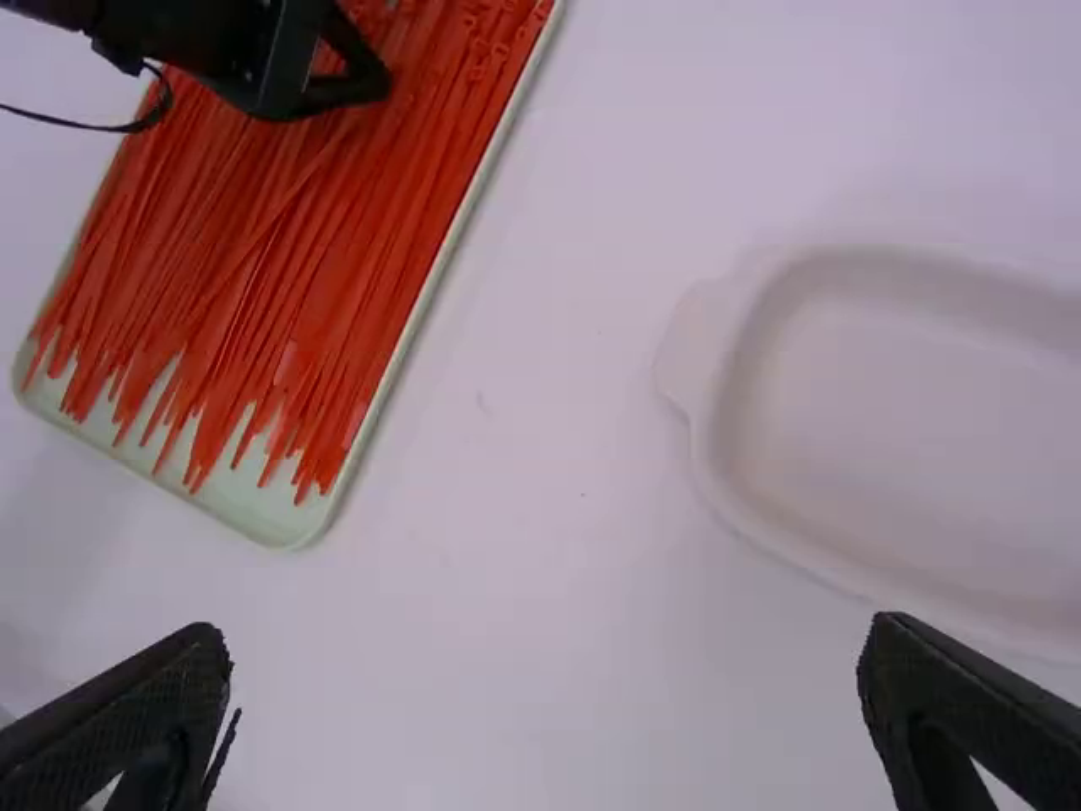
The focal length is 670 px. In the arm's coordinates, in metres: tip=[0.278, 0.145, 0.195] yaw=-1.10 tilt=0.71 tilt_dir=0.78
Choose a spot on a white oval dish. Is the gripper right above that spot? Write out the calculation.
White oval dish: at (911, 440)
Going straight down, the gripper lands at: (675, 585)
Error right in the picture ≈ 0.108 m
Error up in the picture ≈ 0.063 m
Picture right, in the arm's axes = (cos(yaw), sin(yaw)) = (cos(-1.10), sin(-1.10)) = (0.454, -0.891)
Picture up, in the arm's axes = (-sin(yaw), cos(yaw)) = (0.891, 0.454)
Move = error right × picture right + error up × picture up = 0.108 × (0.454, -0.891) + 0.063 × (0.891, 0.454) = (0.105, -0.068) m
Target = tip + move = (0.278, 0.145) + (0.105, -0.068) = (0.383, 0.077) m
Length of the move = √(0.105² + (-0.068)²) = 0.125 m
Lined up (within 0.02 m)? 0.125 ≥ 0.02, so no
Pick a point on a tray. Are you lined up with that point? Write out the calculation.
Tray: at (254, 507)
Going straight down, the gripper lands at: (675, 585)
Error right in the picture ≈ -0.234 m
Error up in the picture ≈ 0.044 m
Picture right, in the arm's axes = (cos(yaw), sin(yaw)) = (cos(-1.10), sin(-1.10)) = (0.454, -0.891)
Picture up, in the arm's axes = (-sin(yaw), cos(yaw)) = (0.891, 0.454)
Move = error right × picture right + error up × picture up = -0.234 × (0.454, -0.891) + 0.044 × (0.891, 0.454) = (-0.067, 0.228) m
Target = tip + move = (0.278, 0.145) + (-0.067, 0.228) = (0.211, 0.373) m
Length of the move = √((-0.067)² + 0.228²) = 0.238 m
Lined up (within 0.02 m)? 0.238 ≥ 0.02, so no
